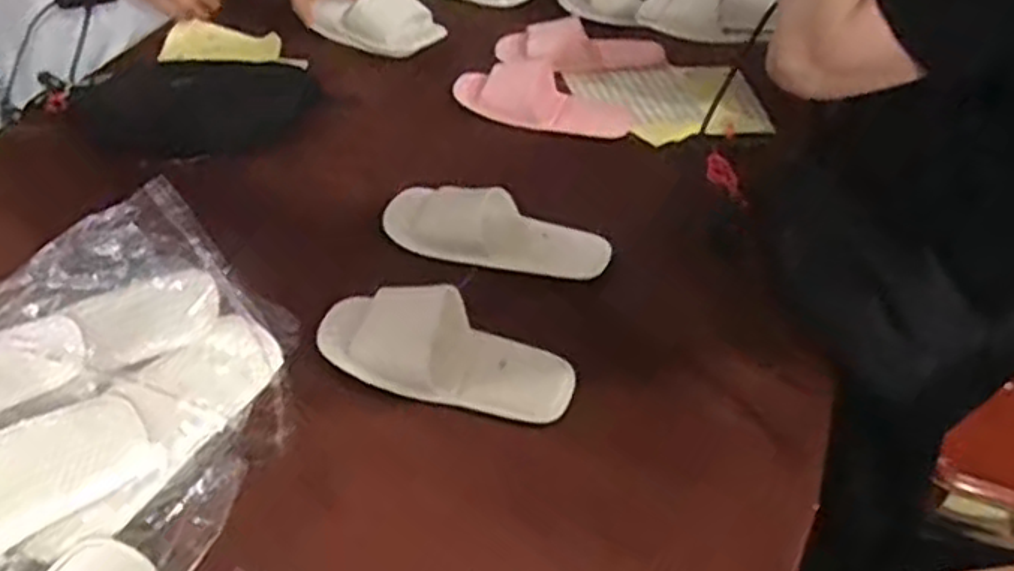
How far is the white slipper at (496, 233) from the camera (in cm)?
92.4
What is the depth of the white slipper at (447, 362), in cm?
79.3
